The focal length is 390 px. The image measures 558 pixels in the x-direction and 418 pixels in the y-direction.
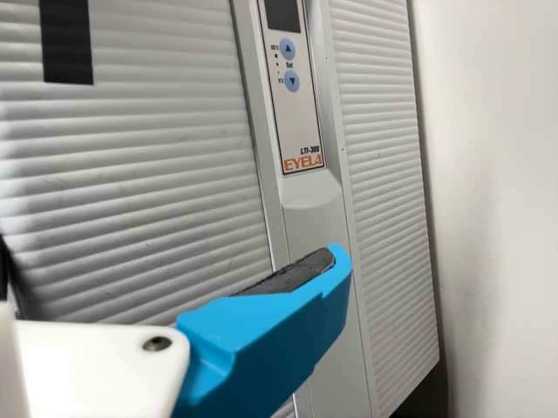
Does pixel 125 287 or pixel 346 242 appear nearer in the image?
pixel 125 287

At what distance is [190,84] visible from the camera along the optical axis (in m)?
0.103

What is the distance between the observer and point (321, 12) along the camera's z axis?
0.123m

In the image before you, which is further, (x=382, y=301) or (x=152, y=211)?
(x=382, y=301)

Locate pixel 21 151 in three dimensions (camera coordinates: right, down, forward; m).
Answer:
(-0.055, -0.012, 0.084)

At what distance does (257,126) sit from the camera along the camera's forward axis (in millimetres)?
113

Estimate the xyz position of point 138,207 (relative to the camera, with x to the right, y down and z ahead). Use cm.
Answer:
(-3.5, 0.0, 9.7)

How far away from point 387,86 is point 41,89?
0.110m

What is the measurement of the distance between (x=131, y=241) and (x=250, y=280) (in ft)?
0.117

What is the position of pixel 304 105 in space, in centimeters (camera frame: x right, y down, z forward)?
(0.8, -3.2, 12.2)

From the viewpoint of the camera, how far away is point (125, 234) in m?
0.096

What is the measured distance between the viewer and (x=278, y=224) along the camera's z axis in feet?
0.388

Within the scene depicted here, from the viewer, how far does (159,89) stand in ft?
0.323

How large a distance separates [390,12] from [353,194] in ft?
0.226

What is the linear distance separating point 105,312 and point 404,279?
11.1 cm

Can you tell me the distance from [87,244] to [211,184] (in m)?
0.034

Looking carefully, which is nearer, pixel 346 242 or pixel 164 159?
pixel 164 159

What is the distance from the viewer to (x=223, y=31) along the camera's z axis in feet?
0.351

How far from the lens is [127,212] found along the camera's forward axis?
0.096 meters

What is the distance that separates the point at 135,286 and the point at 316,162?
0.212 ft

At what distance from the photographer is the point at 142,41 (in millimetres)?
96
